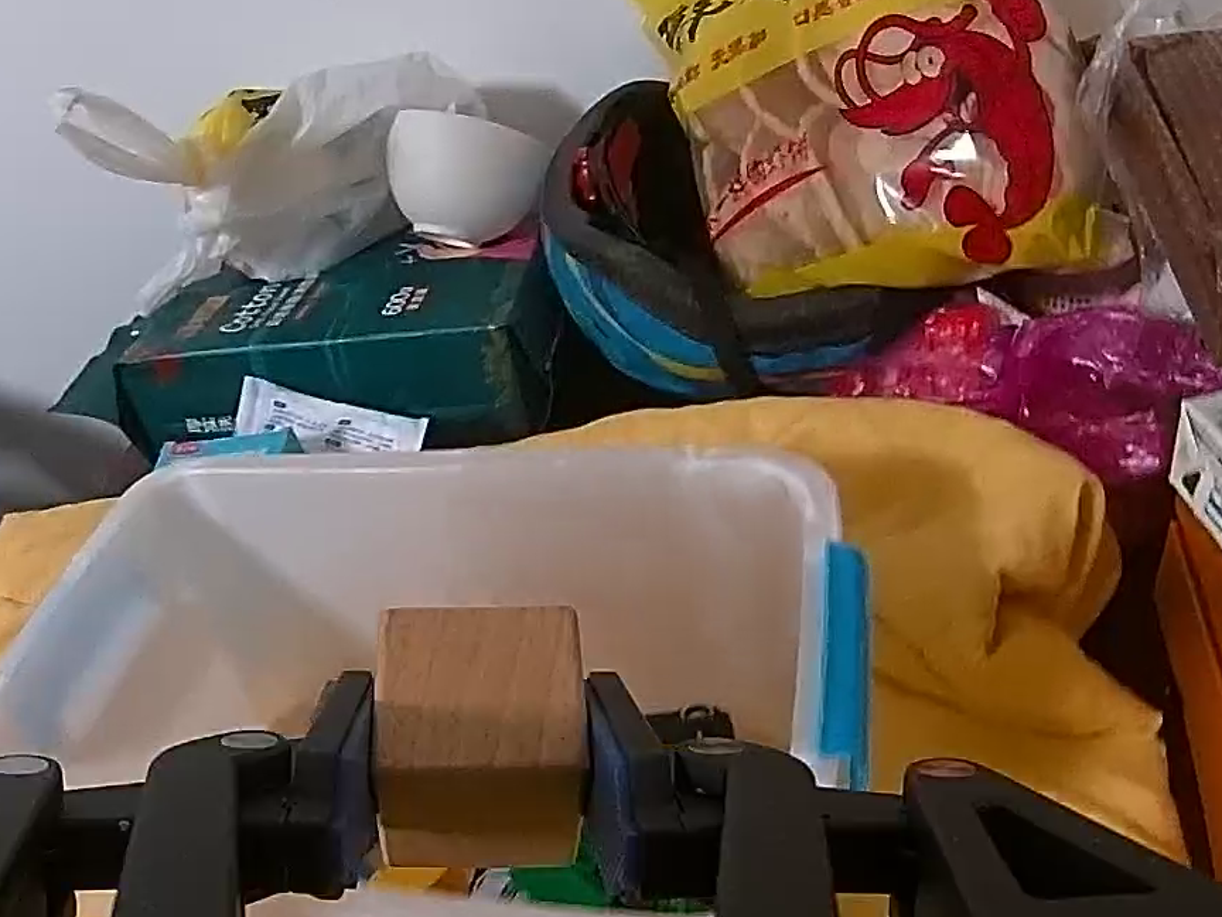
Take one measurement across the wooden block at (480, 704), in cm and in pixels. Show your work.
True size ≈ 3.4 cm
Opposite edges: (480, 607), (480, 871)
Size in the image = 871 - 607 = 264 px
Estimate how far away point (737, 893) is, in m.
0.071
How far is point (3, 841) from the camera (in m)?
0.073
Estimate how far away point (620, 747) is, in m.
0.109
